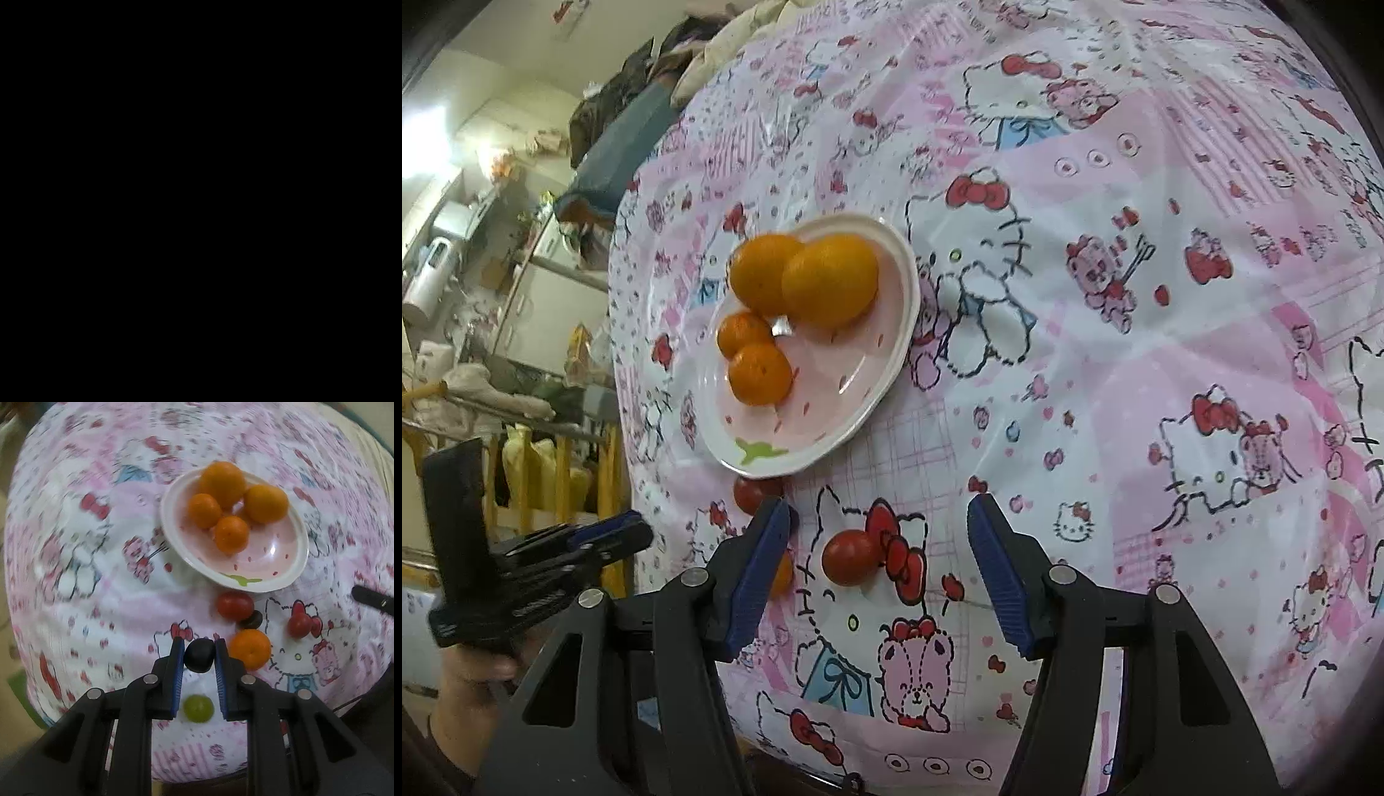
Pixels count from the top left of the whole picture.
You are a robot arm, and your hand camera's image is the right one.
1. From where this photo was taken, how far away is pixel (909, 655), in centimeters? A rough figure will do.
16 cm
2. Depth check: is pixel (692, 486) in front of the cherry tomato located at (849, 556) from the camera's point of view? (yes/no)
No
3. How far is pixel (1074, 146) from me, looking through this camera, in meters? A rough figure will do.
0.17 m
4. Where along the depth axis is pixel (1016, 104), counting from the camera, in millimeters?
196 mm
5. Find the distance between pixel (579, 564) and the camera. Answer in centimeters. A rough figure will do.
15 cm
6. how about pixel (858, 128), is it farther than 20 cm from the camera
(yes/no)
Yes
